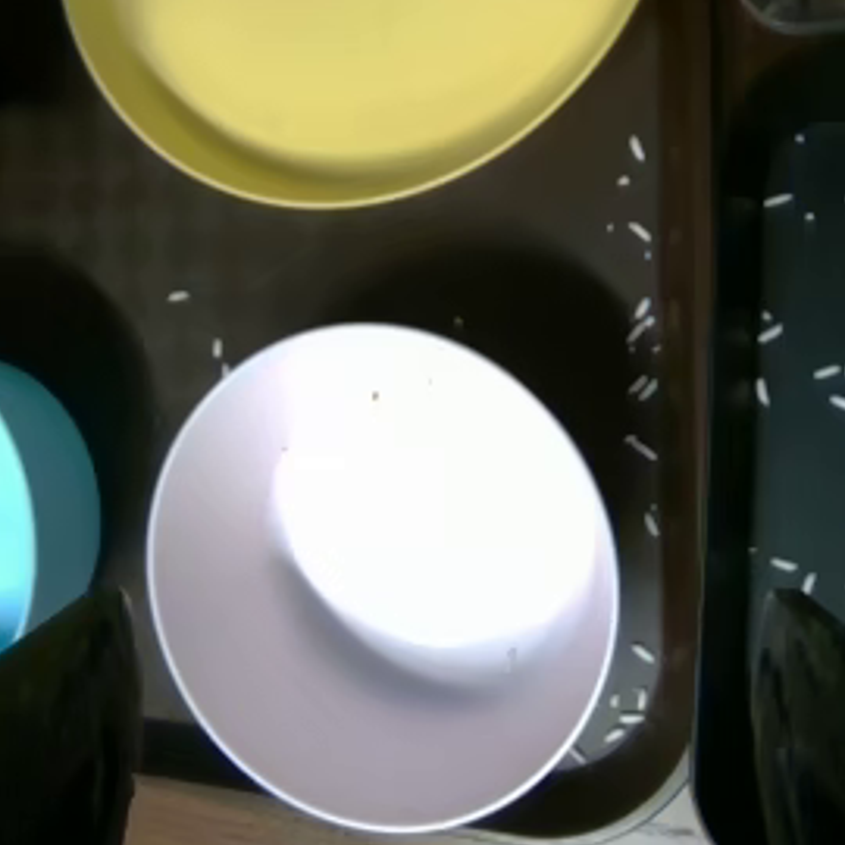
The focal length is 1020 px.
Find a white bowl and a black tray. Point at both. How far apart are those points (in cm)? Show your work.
White bowl: pixel (377, 546), depth ≈ 28.4 cm
Black tray: pixel (502, 261), depth ≈ 27.8 cm
Difference in the image plane ≈ 8.7 cm
Depth difference = 28.4 − 27.8 = 0.6 cm
Distance = √(difference in the image plane² + depth difference²) = √(8.7² + 0.6²) = 8.7 cm
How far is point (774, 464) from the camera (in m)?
0.255
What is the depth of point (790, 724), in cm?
9.0
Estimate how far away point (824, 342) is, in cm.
25.2
